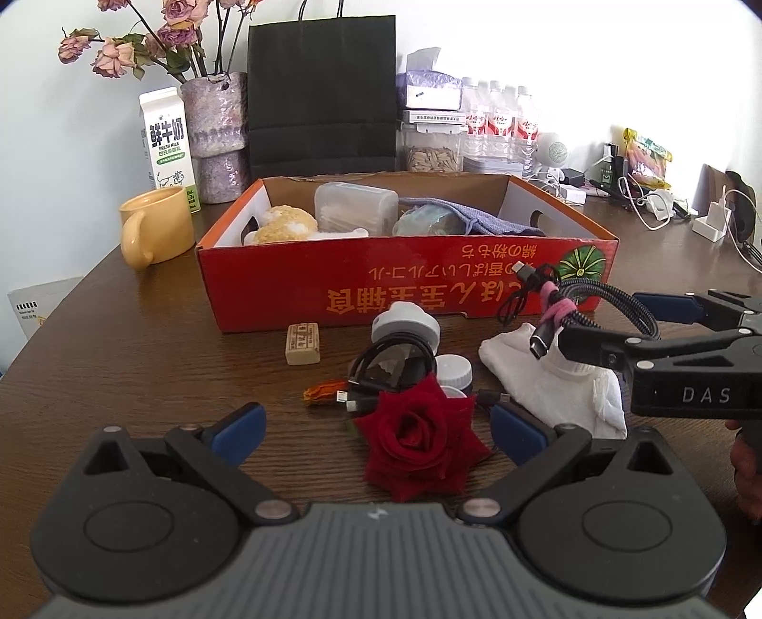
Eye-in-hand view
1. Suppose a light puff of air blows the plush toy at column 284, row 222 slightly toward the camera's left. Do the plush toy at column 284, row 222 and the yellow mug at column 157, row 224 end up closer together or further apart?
Closer together.
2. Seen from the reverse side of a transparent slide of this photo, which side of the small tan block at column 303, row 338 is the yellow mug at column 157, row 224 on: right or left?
Right.
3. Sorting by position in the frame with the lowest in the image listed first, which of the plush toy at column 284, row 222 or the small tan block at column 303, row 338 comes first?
The small tan block.
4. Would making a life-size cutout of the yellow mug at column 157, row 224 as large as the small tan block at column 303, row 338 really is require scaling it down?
Yes.
